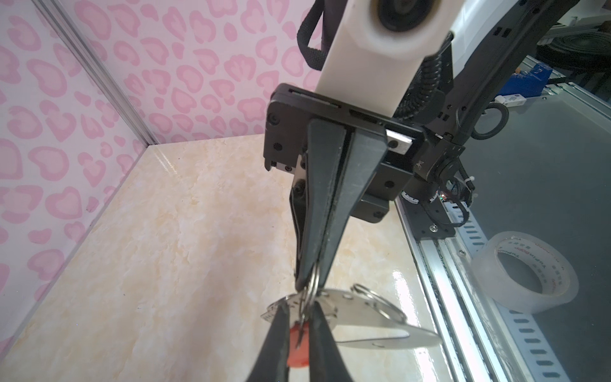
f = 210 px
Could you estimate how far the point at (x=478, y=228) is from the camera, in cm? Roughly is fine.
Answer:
39 cm
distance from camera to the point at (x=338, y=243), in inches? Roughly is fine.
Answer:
4 in
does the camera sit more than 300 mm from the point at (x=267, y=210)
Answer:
Yep
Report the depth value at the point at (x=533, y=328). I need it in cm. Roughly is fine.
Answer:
30 cm
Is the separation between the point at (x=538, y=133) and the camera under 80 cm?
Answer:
Yep
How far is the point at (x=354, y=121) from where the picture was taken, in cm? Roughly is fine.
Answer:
12 cm
